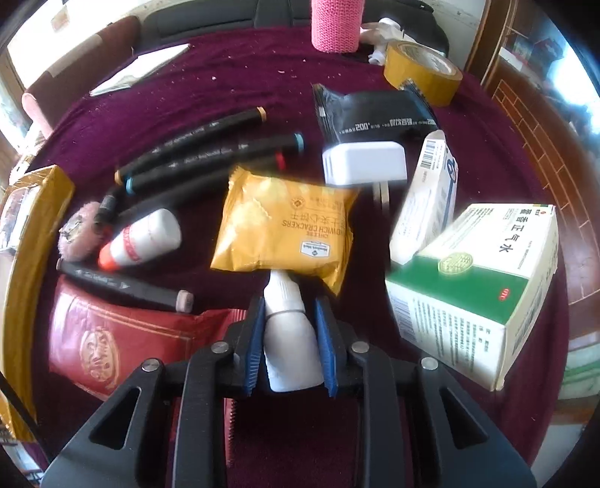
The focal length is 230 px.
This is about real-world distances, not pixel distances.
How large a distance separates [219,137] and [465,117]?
301mm

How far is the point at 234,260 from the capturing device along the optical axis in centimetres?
12.1

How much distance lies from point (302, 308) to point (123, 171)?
180mm

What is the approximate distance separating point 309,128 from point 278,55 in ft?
0.64

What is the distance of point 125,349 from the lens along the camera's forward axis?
0.301 ft

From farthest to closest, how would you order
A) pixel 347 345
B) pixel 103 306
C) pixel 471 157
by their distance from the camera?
1. pixel 471 157
2. pixel 103 306
3. pixel 347 345

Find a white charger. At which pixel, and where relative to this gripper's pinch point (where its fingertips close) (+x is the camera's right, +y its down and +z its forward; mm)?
(363, 165), offset (42, -84, -6)

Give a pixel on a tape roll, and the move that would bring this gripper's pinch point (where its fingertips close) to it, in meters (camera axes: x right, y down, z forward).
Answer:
(423, 71), offset (0.155, -0.239, 0.044)

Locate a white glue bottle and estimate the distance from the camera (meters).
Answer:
(142, 240), 0.117 meters

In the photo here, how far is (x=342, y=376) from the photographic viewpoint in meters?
0.06

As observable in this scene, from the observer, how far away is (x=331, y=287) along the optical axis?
114mm

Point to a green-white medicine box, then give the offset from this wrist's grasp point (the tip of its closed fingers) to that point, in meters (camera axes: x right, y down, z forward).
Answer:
(476, 285), offset (0.074, -0.021, -0.060)

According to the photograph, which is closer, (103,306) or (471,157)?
(103,306)

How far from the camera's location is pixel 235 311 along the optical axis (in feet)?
0.38

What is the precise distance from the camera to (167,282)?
0.428ft

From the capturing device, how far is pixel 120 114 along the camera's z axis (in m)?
0.22

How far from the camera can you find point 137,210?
0.13m

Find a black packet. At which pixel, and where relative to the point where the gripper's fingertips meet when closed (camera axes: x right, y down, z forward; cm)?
(375, 116), offset (6.6, -13.7, 2.0)

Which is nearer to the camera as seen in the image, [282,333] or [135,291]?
[282,333]

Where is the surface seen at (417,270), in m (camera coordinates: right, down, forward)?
(0.062, 0.011, 0.099)

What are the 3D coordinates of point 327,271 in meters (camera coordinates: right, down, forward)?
(0.020, 0.012, 0.115)

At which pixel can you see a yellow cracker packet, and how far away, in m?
[284,225], 0.117 m

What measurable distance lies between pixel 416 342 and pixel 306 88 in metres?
0.25
